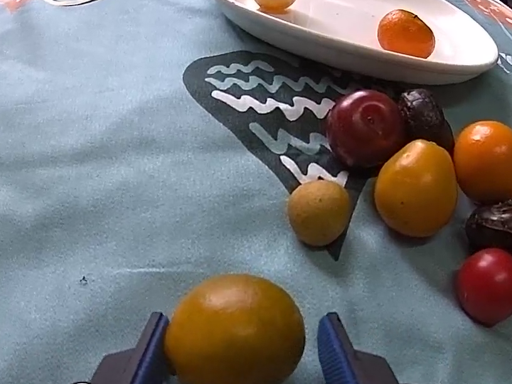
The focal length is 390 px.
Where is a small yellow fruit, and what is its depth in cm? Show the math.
Pixel: (317, 205)
Edge pixels: (318, 179), (318, 246)
Size in pixels = 246 − 179 = 67 px
Physical size ≈ 2.6 cm
Depth = focal length × physical size / size in pixels = 390 × 2.6 / 67 = 15.1 cm
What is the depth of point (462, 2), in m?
0.381
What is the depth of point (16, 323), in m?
0.118
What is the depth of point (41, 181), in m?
0.156
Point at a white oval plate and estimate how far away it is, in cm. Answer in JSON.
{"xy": [331, 24], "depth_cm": 27.9}
